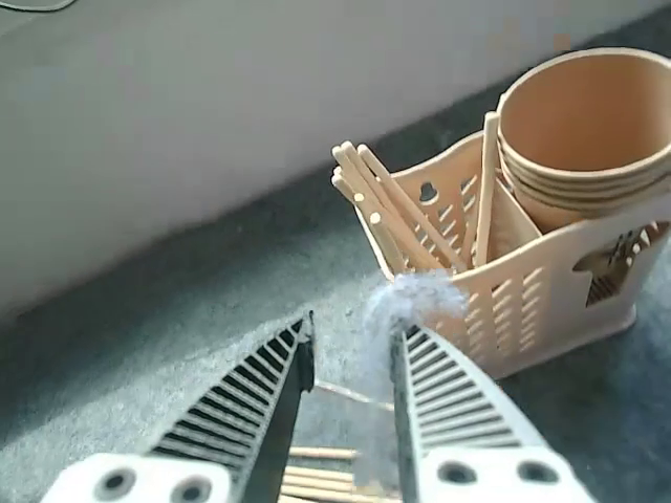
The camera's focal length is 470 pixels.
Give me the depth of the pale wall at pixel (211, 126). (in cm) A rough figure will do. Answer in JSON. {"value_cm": 44}
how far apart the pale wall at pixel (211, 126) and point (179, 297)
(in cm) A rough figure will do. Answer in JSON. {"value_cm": 17}
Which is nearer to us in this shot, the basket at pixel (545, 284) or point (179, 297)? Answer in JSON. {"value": "basket at pixel (545, 284)"}
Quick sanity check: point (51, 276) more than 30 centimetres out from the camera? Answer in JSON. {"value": true}
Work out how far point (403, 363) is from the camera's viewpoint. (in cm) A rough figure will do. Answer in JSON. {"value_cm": 11}
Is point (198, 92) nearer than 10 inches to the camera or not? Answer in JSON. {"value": false}
